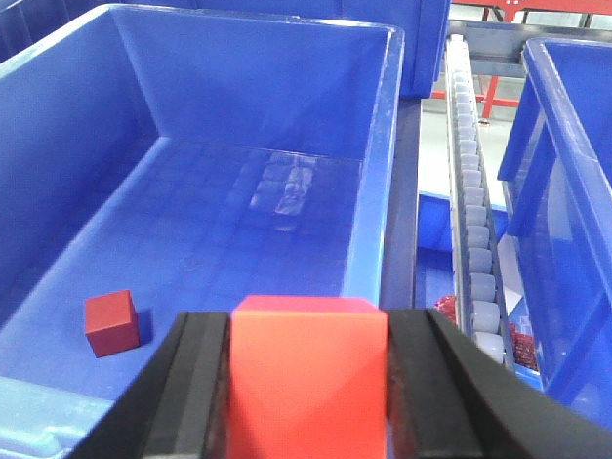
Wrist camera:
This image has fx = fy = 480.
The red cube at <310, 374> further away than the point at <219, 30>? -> no
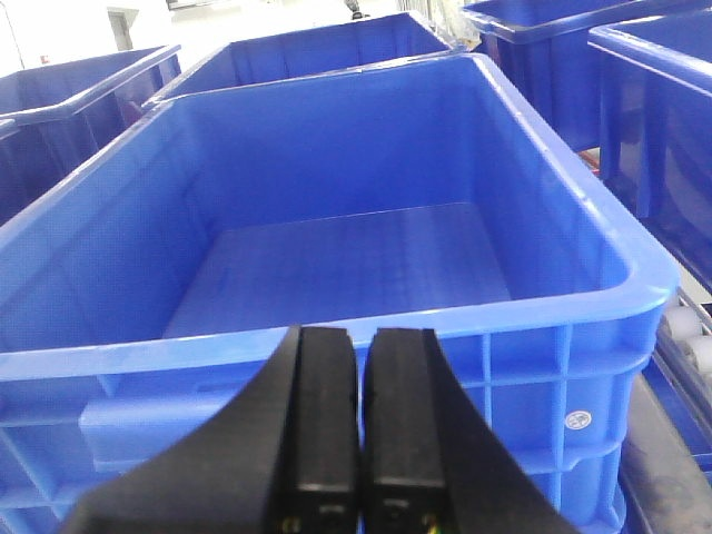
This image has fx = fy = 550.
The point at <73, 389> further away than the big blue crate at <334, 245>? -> no
